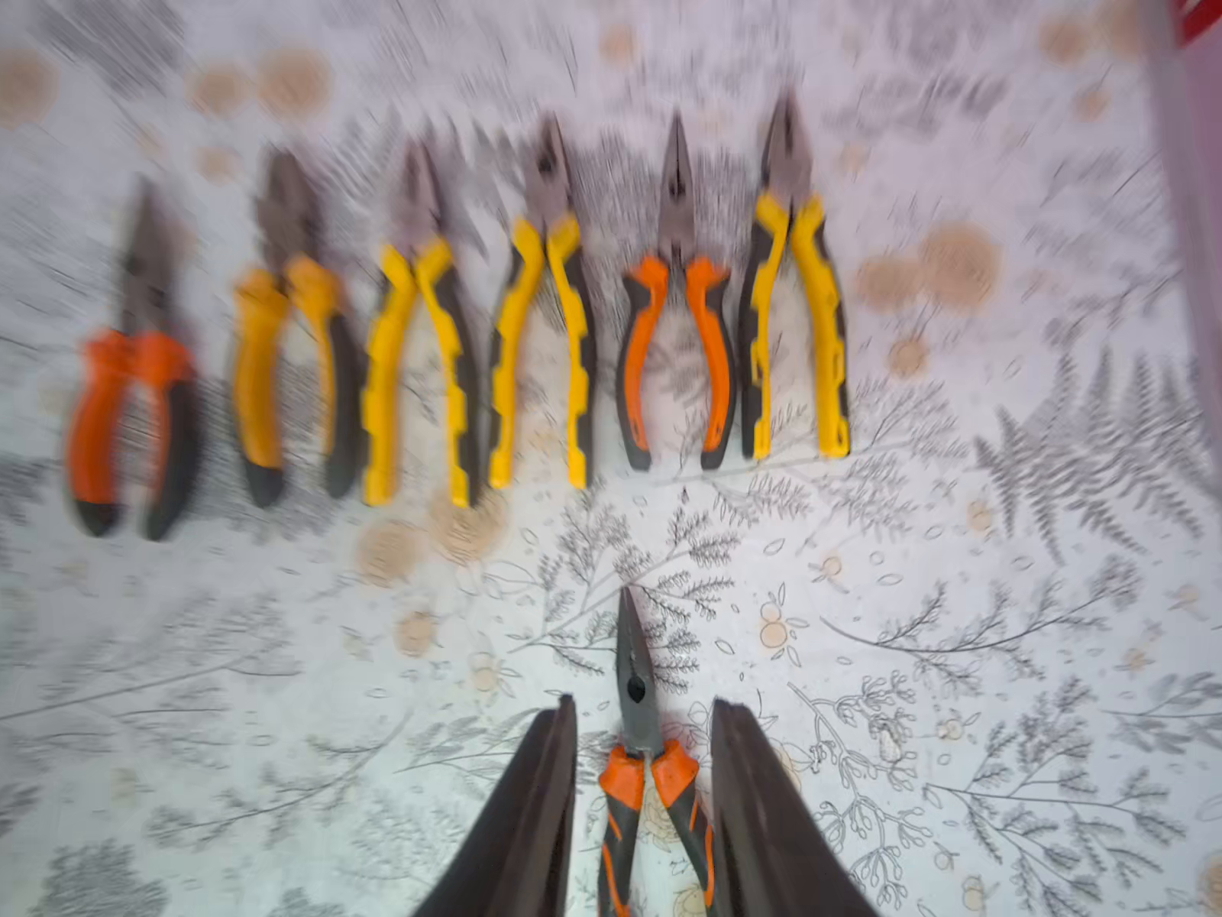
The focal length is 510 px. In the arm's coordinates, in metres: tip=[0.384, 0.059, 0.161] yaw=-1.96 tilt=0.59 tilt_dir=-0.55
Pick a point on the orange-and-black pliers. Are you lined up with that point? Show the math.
Orange-and-black pliers: at (137, 351)
Spot straight below the gripper: (606, 601)
Gap right in the image ≈ -0.223 m
Gap up in the image ≈ 0.109 m
Image right, in the arm's axes = (cos(yaw), sin(yaw)) = (cos(-1.96), sin(-1.96)) = (-0.379, -0.925)
Image up, in the arm's axes = (-sin(yaw), cos(yaw)) = (0.925, -0.379)
Move = gap right × image right + gap up × image up = -0.223 × (-0.379, -0.925) + 0.109 × (0.925, -0.379) = (0.185, 0.165) m
Goal = tip + move = (0.384, 0.059) + (0.185, 0.165) = (0.569, 0.224) m
Distance to move = √(0.185² + 0.165²) = 0.248 m
Lined up (within 0.02 m)? 0.248 ≥ 0.02, so no
